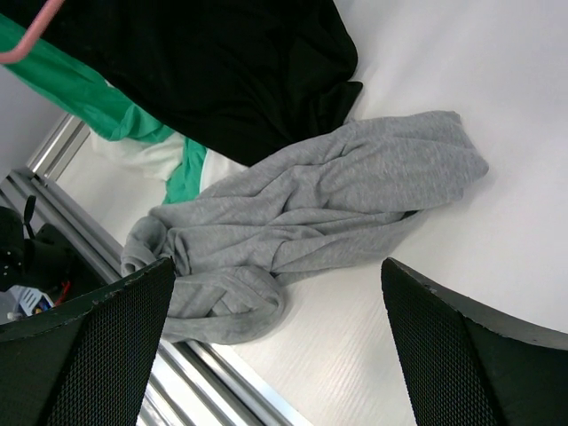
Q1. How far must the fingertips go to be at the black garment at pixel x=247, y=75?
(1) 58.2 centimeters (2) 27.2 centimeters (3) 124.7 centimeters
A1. (2) 27.2 centimeters

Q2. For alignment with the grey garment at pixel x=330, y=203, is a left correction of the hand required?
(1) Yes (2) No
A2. (2) No

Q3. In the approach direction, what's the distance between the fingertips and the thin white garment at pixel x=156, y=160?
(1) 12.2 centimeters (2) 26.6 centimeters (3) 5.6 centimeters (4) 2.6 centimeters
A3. (2) 26.6 centimeters

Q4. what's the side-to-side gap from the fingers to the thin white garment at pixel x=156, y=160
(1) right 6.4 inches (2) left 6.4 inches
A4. (2) left 6.4 inches

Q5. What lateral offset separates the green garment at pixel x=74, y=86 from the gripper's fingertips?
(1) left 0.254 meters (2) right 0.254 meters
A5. (1) left 0.254 meters

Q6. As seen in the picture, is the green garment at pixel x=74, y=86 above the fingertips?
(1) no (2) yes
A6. (2) yes

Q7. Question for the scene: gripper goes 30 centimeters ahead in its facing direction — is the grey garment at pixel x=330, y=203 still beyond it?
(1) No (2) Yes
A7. (1) No

